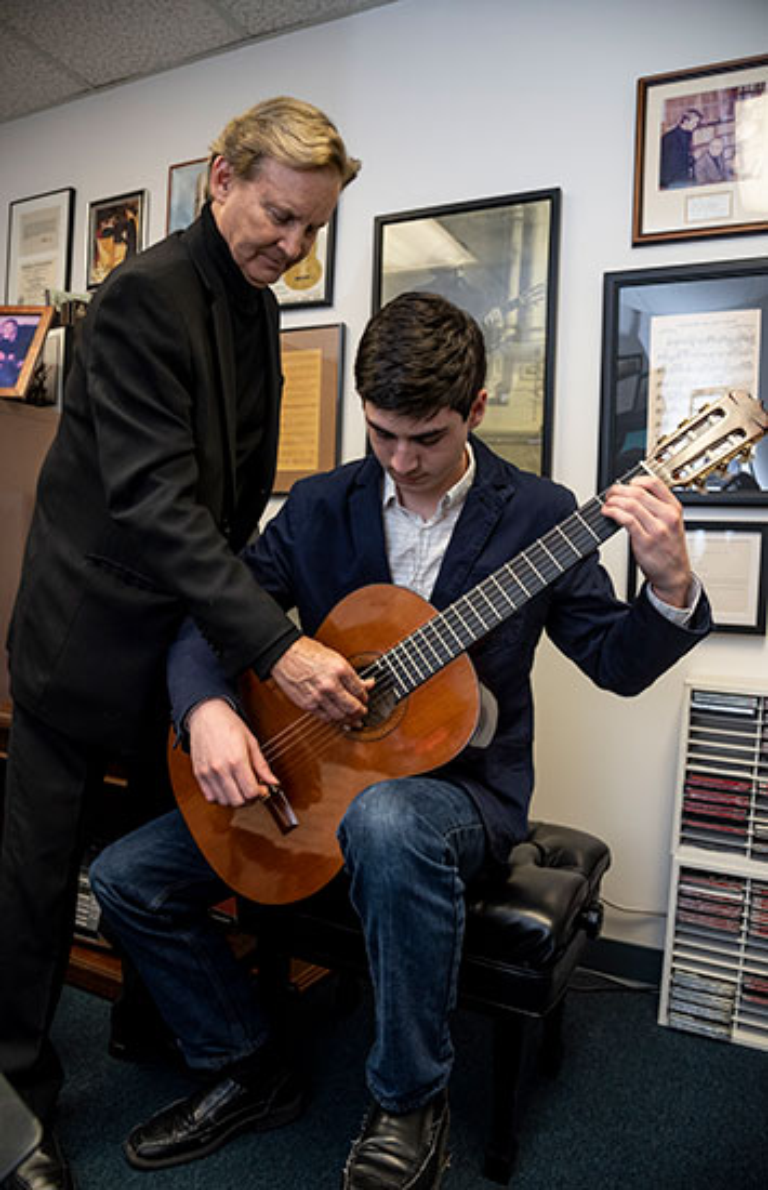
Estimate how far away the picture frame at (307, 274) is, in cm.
251.6
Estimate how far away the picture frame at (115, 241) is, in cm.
290.2
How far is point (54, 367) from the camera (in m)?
2.400
